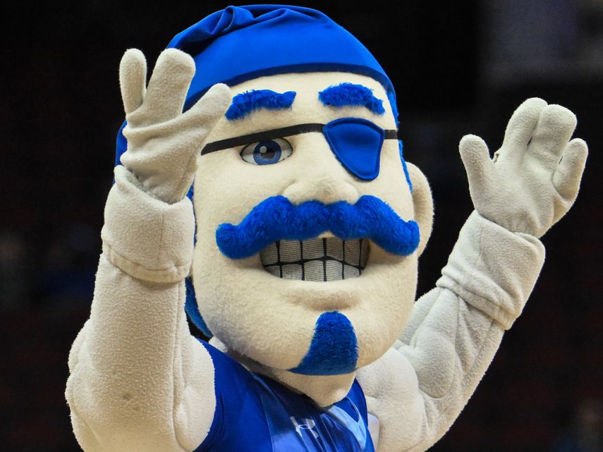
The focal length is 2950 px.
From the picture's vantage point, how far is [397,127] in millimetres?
5170

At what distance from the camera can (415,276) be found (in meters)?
4.90

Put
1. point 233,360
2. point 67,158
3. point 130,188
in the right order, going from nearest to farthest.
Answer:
point 130,188
point 233,360
point 67,158

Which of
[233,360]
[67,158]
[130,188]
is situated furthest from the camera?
[67,158]

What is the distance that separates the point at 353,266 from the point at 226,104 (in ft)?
2.42

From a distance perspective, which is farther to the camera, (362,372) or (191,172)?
(362,372)

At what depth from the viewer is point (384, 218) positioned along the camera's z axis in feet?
15.2

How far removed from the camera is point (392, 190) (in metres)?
4.83

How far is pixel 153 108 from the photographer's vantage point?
3985 millimetres

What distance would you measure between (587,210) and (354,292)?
15342 mm

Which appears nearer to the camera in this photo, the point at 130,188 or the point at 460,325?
the point at 130,188

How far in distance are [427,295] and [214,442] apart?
48.4 inches

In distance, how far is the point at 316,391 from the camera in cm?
485

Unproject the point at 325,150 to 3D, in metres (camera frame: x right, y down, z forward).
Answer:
(0.04, -0.12, 4.67)

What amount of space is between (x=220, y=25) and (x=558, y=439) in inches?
456

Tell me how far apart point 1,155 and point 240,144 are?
629 inches

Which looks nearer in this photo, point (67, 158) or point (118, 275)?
point (118, 275)

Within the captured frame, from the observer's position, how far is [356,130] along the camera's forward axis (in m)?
4.75

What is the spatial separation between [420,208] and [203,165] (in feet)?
2.01

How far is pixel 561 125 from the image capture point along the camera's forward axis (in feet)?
18.0

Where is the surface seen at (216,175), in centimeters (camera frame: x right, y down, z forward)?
(-13, -8, 470)

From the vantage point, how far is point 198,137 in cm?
399

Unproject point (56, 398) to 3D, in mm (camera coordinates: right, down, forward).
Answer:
(-1395, 978, 16783)
